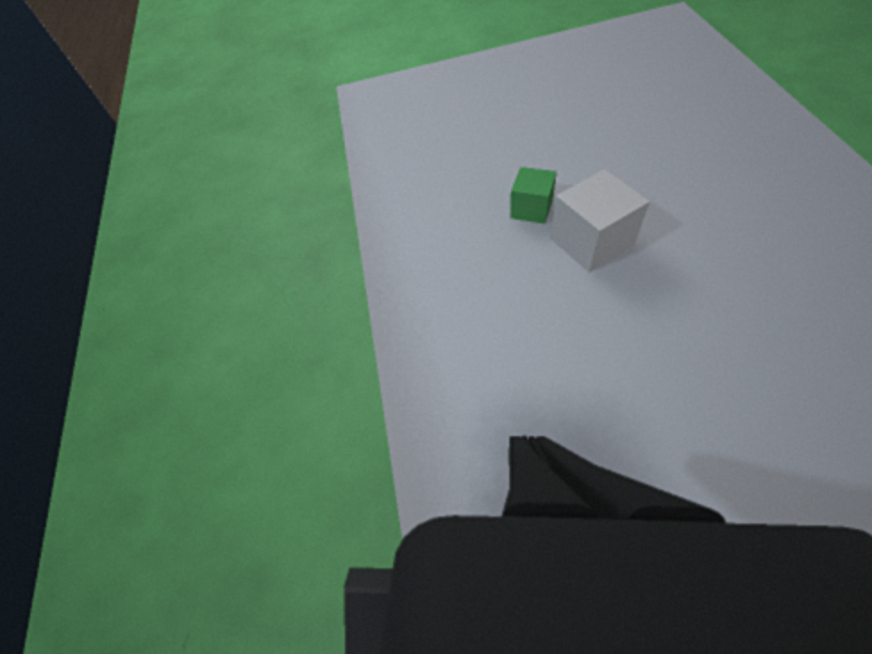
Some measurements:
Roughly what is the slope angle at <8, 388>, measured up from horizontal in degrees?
Roughly 90 deg
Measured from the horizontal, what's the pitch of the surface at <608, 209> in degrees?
Roughly 0 deg
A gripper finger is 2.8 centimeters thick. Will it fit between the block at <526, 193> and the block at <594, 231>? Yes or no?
No
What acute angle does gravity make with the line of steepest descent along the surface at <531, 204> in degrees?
Roughly 0 deg
